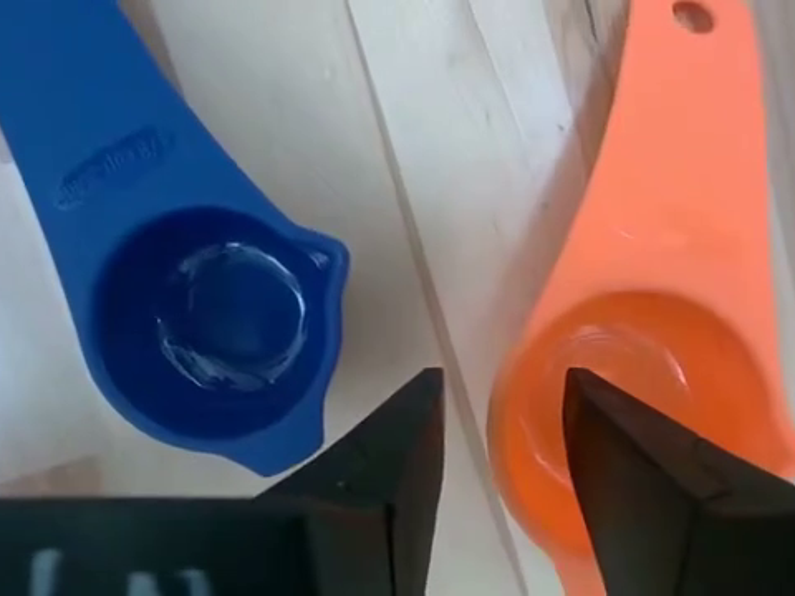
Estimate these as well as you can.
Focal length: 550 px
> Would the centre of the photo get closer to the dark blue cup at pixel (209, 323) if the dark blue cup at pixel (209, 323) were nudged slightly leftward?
No
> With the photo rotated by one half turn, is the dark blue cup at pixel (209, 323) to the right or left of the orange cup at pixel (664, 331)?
Right
